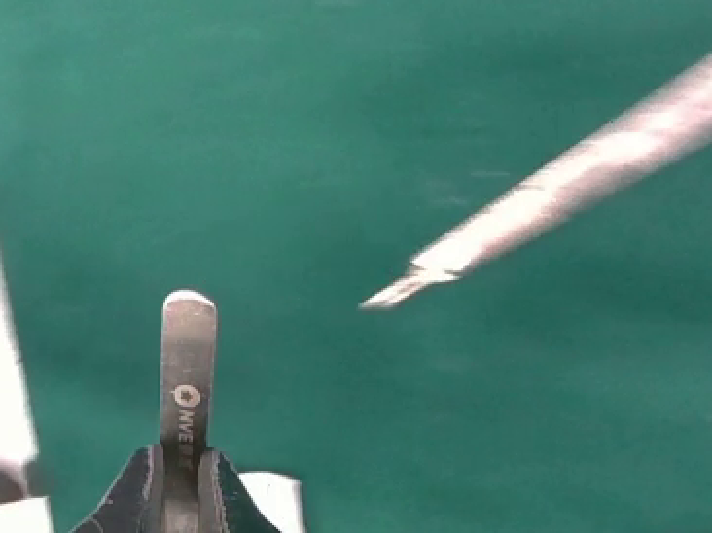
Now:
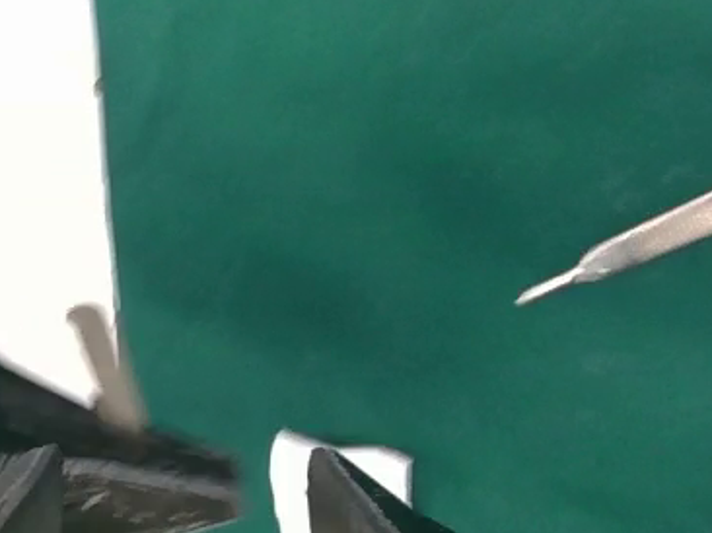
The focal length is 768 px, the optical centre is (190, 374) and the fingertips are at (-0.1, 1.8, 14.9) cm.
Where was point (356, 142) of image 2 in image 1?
[202, 170]
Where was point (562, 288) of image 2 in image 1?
[408, 295]
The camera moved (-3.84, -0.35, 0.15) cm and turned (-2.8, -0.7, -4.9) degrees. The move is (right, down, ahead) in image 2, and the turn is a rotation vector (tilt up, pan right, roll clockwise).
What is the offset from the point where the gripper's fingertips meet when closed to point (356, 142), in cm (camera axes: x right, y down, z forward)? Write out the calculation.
In image 1: (202, 170)
Lens distortion: small
With the camera's turn undone = (202, 170) rotated by (2.8, 0.7, 4.9) degrees = (231, 131)
Shift in x = 231 - 356 = -125 px
Pixels from centre = 231 - 190 = 41 px
Depth = (focal length × move right - pixels from centre × move ahead) / shift = (768 × (-3.84) - 41 × 0.15) / (-125) = (-2949.12 - 6.15) / (-125) = -2955.27 / (-125) = 23.6 cm
Right of the camera = (x - centre x) × depth / focal length = (356 - 190) × 23.6 / 768 = 5.1 cm
Down from the camera = (y - centre y) × depth / focal length = (142 - 374) × 23.6 / 768 = -7.1 cm
From the fingertips = (right, down, depth) - fingertips = (5.1, -7.1, 23.6) - (-0.1, 1.8, 14.9) = (5.2, -8.9, 8.7) cm
If I closed now, would that point be between the fingertips? no
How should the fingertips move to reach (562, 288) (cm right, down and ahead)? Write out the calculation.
In image 1: (408, 295)
Lens distortion: small
With the camera's turn undone = (408, 295) rotated by (2.8, 0.7, 4.9) degrees = (427, 276)
Shift in x = 427 - 562 = -135 px
Pixels from centre = 427 - 190 = 237 px
Depth = (focal length × move right - pixels from centre × move ahead) / shift = (768 × (-3.84) - 237 × 0.15) / (-135) = (-2949.12 - 35.55) / (-135) = -2984.67 / (-135) = 22.1 cm
Right of the camera = (x - centre x) × depth / focal length = (562 - 190) × 22.1 / 768 = 10.7 cm
Down from the camera = (y - centre y) × depth / focal length = (288 - 374) × 22.1 / 768 = -2.5 cm
From the fingertips = (right, down, depth) - fingertips = (10.7, -2.5, 22.1) - (-0.1, 1.8, 14.9) = (10.8, -4.3, 7.2) cm
If I closed now, would that point be between the fingertips? no
